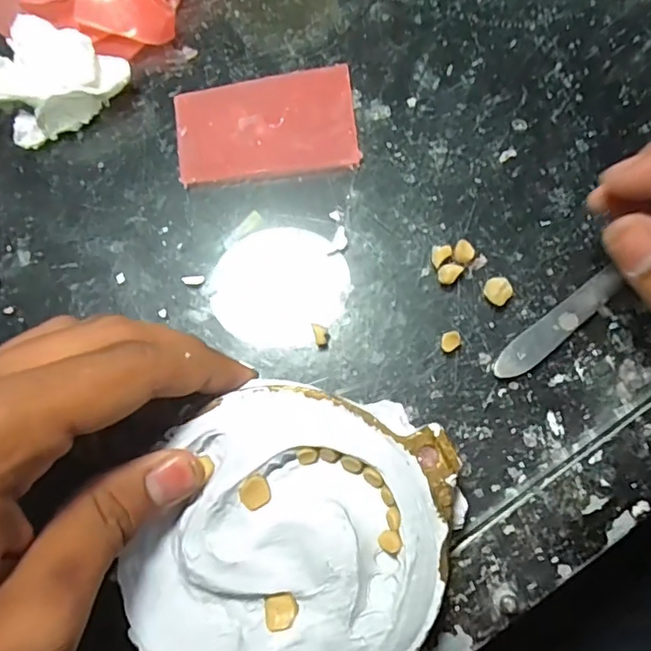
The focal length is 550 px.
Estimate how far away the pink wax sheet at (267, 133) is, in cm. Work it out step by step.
Opposite edges: (177, 141), (355, 114)
Real size: about 7.7 cm
Size in pixels = sqrt((355 - 177)^2 + (141 - 114)^2) = 180 px
Depth = focal length * real size / size in pixels = 550 * 7.7 / 180 = 23.5 cm
